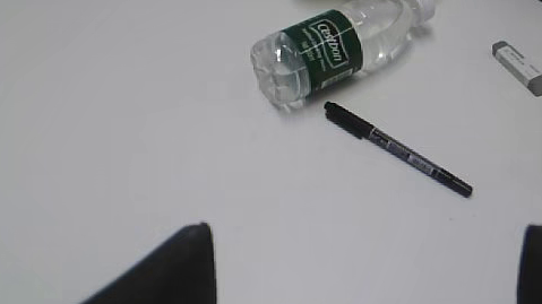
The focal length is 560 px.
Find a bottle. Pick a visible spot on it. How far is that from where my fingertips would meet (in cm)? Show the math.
Where the fingertips would meet: pixel (362, 262), depth ≈ 12.0 cm
Bottle: pixel (315, 53), depth ≈ 44.6 cm
Forward = object depth - fingertip depth = 44.6 - 12.0 = 32.6 cm
Right of the fingertips ≈ -3.2 cm
Down from the fingertips ≈ -8.2 cm
Total distance = √(forward² + right² + down²) = √(32.6² + (-3.2)² + (-8.2)²) = 33.8 cm
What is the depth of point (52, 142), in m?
0.445
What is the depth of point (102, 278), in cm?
37.0
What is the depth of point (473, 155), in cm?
44.2
